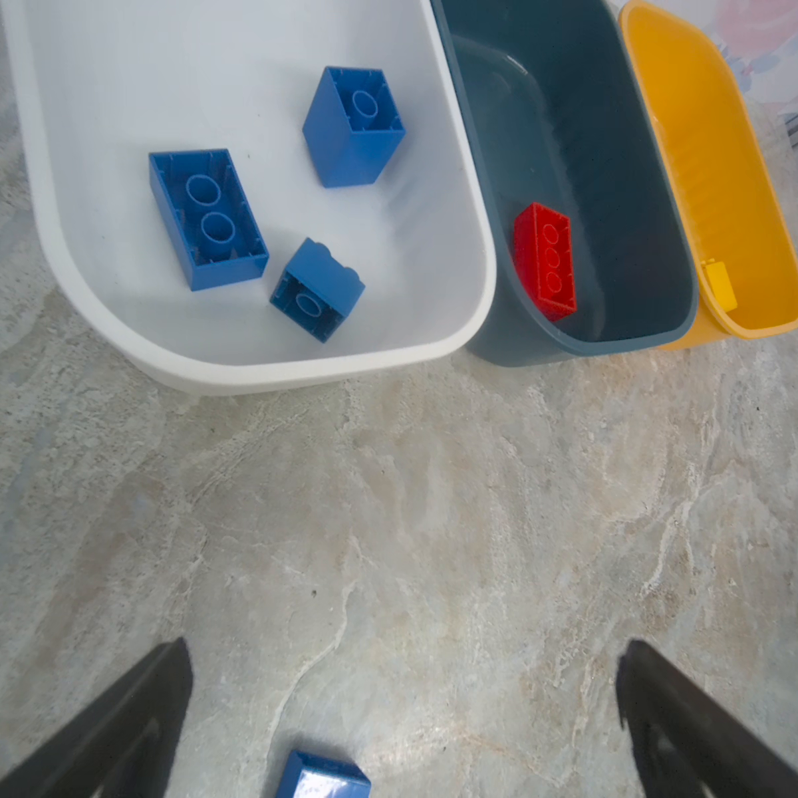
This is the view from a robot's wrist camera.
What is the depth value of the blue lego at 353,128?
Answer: 21.5 centimetres
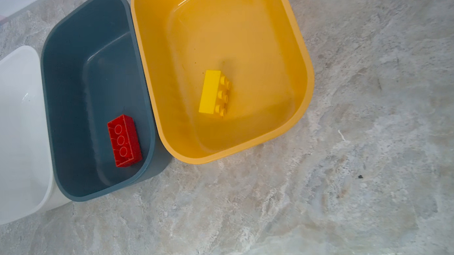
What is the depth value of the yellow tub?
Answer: 30.1 centimetres
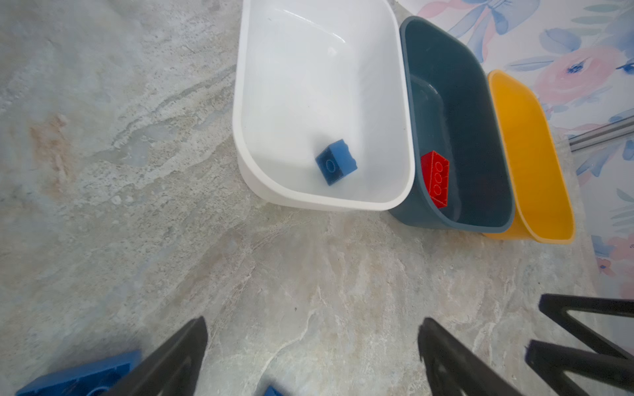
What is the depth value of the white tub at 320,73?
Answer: 26.8 centimetres
